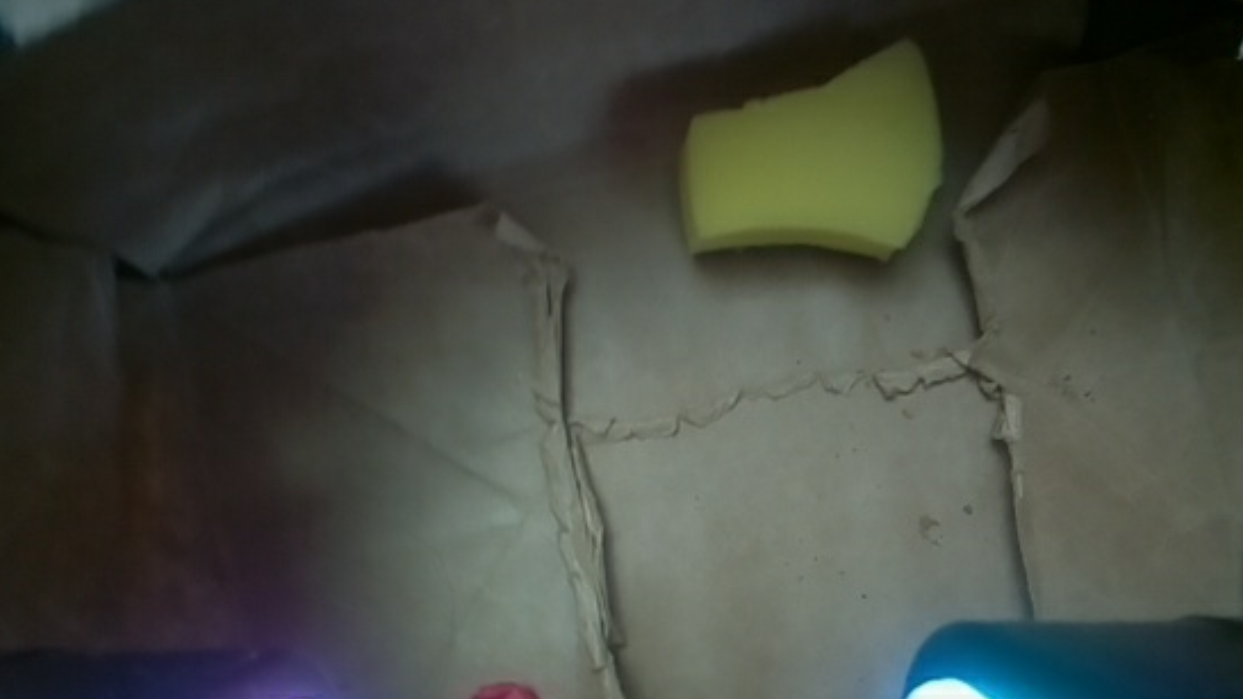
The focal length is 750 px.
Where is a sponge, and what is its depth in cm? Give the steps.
Location: (832, 165)
Opposite edges: (684, 150), (941, 150)
Size in pixels = 941 - 684 = 257 px
Actual size ≈ 5.7 cm
Depth = focal length · actual size / size in pixels = 750 · 5.7 / 257 = 16.6 cm
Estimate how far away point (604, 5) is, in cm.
16.2
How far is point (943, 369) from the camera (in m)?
0.187
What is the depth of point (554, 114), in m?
0.184
